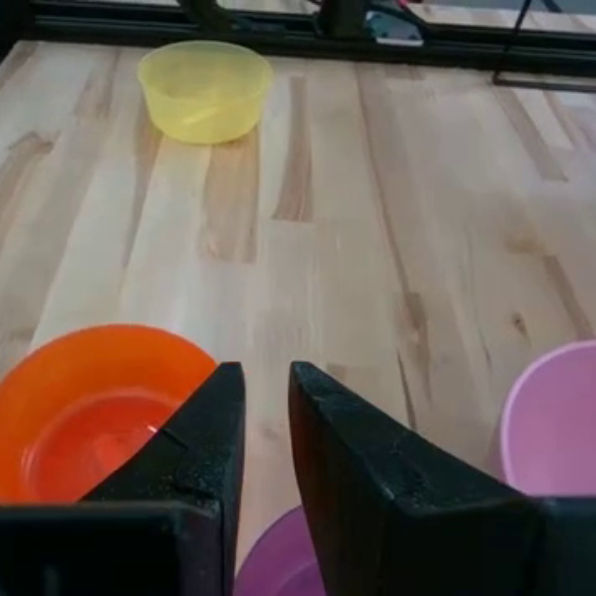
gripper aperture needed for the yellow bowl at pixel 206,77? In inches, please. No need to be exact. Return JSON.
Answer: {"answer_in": 4}
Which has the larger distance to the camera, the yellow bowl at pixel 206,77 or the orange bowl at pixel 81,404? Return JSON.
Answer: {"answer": "yellow bowl"}
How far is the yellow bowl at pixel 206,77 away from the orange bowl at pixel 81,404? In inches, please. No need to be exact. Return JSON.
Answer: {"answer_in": 14}
